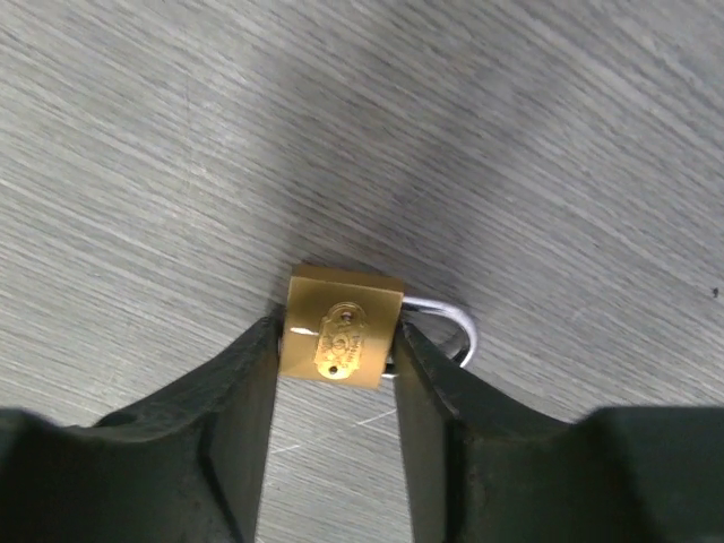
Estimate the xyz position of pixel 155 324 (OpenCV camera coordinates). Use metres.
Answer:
(-0.064, 0.016, 0.149)

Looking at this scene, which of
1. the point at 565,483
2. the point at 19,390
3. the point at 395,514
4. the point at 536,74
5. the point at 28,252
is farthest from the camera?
the point at 395,514

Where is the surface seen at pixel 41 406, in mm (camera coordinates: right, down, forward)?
(-113, 48, 166)

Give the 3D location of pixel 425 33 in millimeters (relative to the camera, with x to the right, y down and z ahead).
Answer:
(14, -53, 109)

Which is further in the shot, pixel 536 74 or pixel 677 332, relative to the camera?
pixel 677 332

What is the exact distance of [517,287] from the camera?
0.144 meters

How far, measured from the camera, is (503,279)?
5.62 inches

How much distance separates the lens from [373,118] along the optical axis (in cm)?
11.9

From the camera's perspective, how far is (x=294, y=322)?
14.0 centimetres

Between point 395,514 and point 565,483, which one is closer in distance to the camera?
point 565,483

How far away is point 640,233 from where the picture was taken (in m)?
0.136

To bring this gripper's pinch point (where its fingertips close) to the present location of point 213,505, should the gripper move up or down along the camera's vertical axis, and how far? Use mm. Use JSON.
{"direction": "down", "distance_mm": 17}

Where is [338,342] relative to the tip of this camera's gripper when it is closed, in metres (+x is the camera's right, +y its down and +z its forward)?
(0.002, 0.003, -0.007)

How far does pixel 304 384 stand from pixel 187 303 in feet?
0.153

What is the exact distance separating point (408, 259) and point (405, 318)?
0.065 ft

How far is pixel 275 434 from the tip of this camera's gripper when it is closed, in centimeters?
5.4

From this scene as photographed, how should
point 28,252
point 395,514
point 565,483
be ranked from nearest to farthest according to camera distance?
point 565,483, point 28,252, point 395,514

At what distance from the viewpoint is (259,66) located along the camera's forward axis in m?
0.112

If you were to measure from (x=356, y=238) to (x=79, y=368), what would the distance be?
103 millimetres

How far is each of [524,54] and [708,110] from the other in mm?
48

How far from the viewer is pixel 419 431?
0.294 feet

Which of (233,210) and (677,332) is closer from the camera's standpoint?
(233,210)

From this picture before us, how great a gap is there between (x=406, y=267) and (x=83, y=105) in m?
0.093

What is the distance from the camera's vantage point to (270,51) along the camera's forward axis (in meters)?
0.110

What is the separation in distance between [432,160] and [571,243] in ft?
0.154

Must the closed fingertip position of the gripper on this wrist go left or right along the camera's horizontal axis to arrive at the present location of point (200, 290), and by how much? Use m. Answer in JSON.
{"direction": "left", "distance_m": 0.039}

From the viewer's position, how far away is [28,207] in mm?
128
